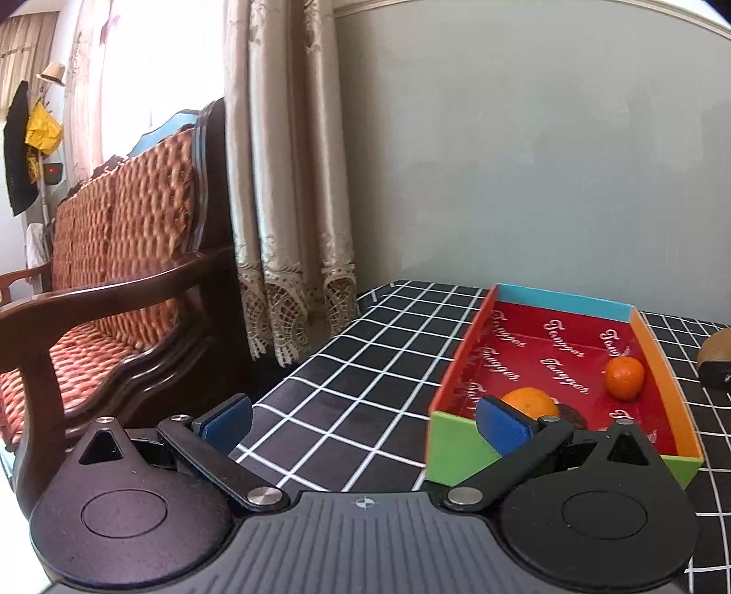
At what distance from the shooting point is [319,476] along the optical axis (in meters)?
0.208

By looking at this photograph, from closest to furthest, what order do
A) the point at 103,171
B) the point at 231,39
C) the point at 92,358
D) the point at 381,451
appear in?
1. the point at 381,451
2. the point at 231,39
3. the point at 92,358
4. the point at 103,171

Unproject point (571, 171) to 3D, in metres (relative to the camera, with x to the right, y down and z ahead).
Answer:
(0.324, -0.225, 0.432)

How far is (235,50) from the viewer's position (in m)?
0.425

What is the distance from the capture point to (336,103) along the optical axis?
1.653 ft

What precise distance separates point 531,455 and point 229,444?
94 millimetres

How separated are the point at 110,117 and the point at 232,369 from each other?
1502 mm

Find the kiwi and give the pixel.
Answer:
(717, 350)

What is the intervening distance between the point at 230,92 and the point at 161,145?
320 mm

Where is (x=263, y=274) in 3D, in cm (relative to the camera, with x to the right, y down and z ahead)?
(-17.8, -7.0, 57.6)

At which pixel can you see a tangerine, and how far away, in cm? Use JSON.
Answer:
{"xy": [625, 377], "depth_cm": 22.9}

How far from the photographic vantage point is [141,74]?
92.0 centimetres

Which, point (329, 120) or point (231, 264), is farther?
point (231, 264)

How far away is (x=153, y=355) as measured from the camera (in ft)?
1.846

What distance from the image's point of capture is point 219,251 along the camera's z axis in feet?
1.973

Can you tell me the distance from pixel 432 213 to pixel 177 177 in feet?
1.748

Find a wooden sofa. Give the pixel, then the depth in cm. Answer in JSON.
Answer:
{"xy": [114, 293], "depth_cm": 41.2}

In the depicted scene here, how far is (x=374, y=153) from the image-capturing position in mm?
576

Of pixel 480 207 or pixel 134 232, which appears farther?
pixel 134 232

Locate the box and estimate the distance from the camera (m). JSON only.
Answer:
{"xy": [462, 450], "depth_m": 0.172}

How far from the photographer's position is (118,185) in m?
0.787
